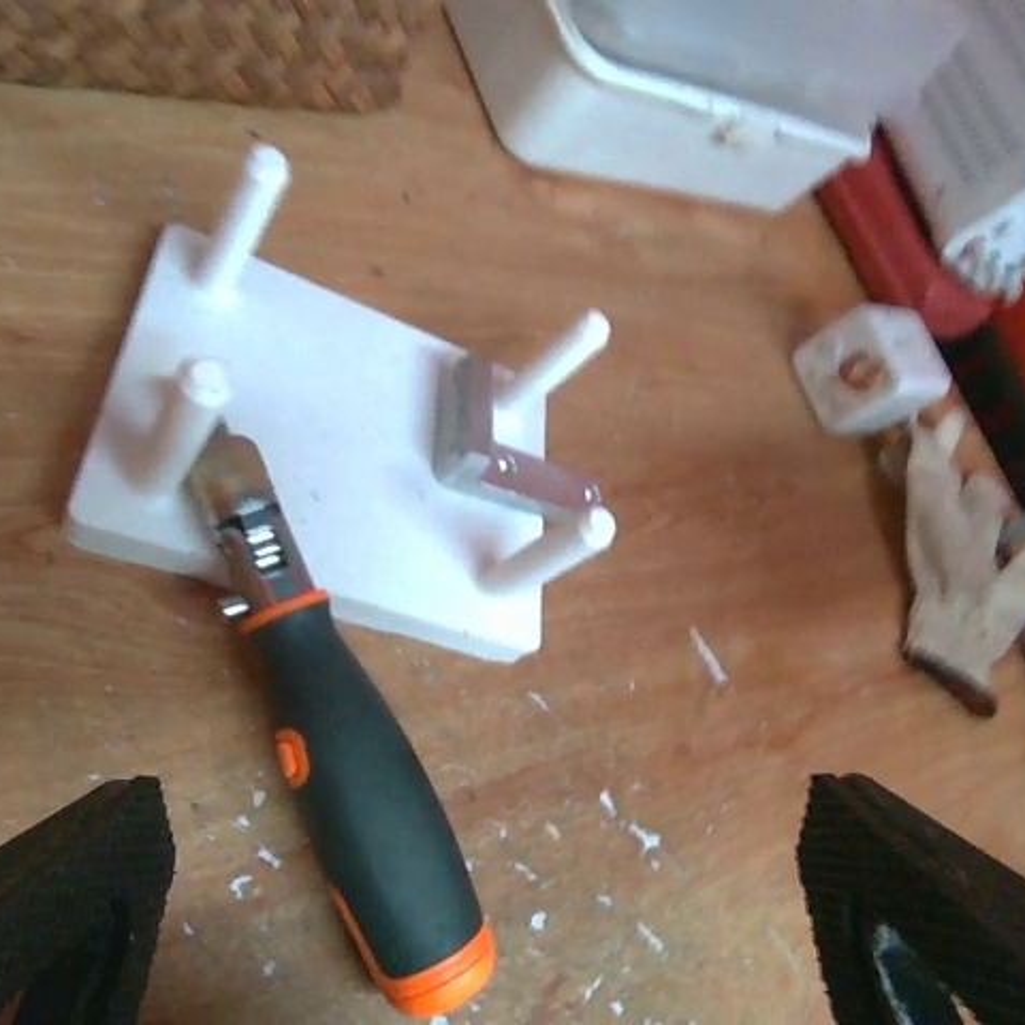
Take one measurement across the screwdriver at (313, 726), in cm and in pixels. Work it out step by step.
Real size ≈ 3.2 cm
Opposite edges: (275, 742), (384, 699)
Size in pixels = sqrt((384 - 275)^2 + (742 - 699)^2) = 117 px
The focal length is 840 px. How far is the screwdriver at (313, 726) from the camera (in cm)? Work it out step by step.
Depth = focal length * real size / size in pixels = 840 * 3.2 / 117 = 23.0 cm
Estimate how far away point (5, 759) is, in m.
0.210
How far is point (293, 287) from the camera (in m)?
0.303
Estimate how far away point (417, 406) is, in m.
0.312
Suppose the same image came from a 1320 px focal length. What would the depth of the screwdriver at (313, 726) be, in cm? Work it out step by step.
Depth = focal length * real size / size in pixels = 1320 * 3.2 / 117 = 36.1 cm
